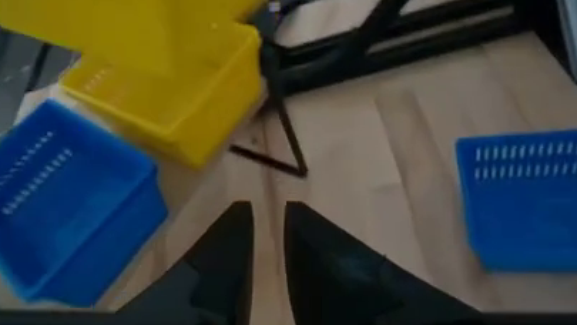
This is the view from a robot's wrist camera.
farthest of point (104, 56) and point (128, 247):
point (128, 247)
range to point (331, 129):
55.2 centimetres
point (29, 164) distance from viewpoint:
36.7 centimetres
